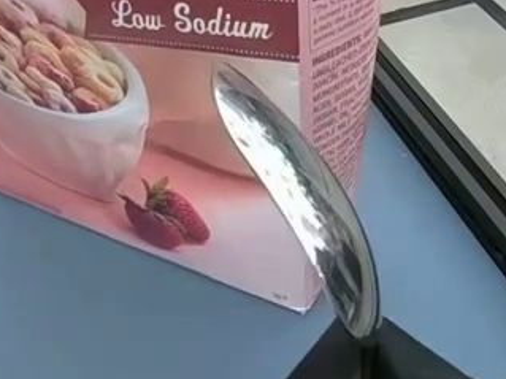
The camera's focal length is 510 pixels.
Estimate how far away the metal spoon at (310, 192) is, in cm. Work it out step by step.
Physical size ≈ 1.2 cm
Edges: (281, 210), (334, 178)
Size in the image = √((334 − 281)² + (210 − 178)²) = 62 px
Distance = focal length × physical size ÷ size in the image = 510 × 1.2 ÷ 62 = 9.9 cm
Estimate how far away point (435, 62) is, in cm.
165.1
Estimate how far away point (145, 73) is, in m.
0.144
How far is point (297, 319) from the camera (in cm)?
22.8
